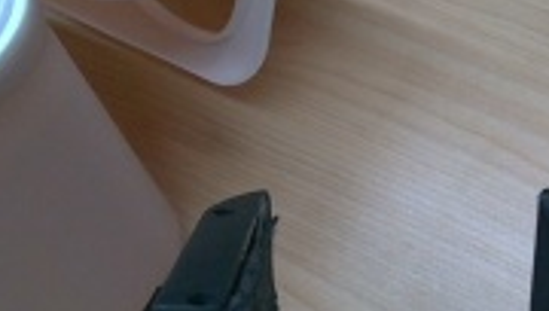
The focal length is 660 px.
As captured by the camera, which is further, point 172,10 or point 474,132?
point 172,10

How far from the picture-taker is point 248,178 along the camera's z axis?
0.929 feet

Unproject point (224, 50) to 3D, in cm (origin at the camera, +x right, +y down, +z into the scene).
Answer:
(-1.8, -3.9, 25.5)

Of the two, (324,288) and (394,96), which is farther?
(394,96)

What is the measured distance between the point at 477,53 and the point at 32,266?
202 mm

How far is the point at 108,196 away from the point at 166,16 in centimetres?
9.0

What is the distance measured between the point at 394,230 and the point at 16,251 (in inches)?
5.33

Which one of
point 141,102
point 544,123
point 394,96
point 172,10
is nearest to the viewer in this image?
point 544,123

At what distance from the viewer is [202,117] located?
305mm

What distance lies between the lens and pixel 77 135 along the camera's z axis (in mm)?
190

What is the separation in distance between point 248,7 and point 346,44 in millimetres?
82

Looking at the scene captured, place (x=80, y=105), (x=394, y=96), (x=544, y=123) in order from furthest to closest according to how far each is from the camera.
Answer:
(x=394, y=96)
(x=544, y=123)
(x=80, y=105)

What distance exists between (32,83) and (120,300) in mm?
100

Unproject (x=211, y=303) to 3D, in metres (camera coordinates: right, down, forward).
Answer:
(-0.007, 0.017, 0.075)

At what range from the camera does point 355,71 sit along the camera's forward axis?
300 millimetres

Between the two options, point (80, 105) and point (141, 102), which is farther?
point (141, 102)

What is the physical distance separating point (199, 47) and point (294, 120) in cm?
5.5

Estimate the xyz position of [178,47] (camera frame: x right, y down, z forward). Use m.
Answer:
(-0.037, -0.042, 0.268)

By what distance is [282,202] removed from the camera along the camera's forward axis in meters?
0.273

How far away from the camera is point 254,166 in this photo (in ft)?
0.936

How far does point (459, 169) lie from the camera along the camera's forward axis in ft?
0.864

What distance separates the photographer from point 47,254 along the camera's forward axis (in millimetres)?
199

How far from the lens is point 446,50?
29.6cm
